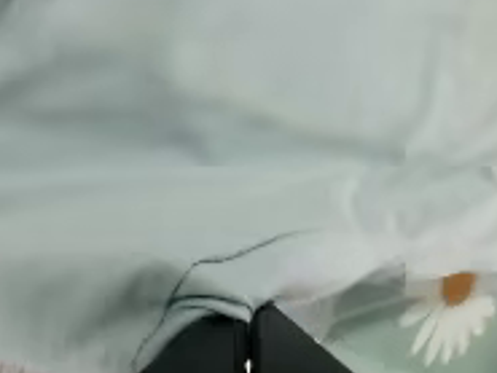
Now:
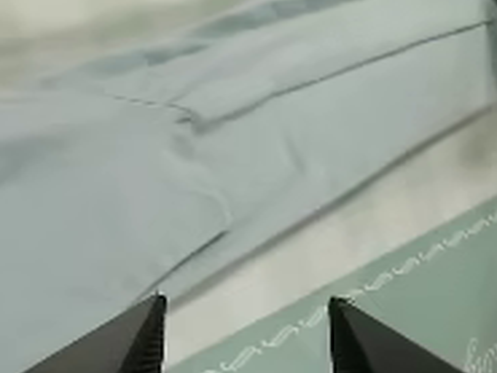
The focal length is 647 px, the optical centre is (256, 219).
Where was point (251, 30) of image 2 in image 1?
out of view
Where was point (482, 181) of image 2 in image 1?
out of view
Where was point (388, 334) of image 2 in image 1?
on the gripper
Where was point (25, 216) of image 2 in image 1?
out of view
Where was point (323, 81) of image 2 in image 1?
out of view
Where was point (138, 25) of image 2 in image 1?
out of view
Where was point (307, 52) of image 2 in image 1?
out of view
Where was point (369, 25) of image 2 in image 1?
out of view
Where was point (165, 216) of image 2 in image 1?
out of view
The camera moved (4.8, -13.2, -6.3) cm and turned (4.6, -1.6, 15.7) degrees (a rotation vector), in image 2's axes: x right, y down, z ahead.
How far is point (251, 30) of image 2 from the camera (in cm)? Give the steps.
In image 1: out of view, so can't triangulate
Depth ≈ 42.4 cm
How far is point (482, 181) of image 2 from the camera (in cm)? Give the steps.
In image 1: out of view, so can't triangulate
Depth ≈ 57.1 cm
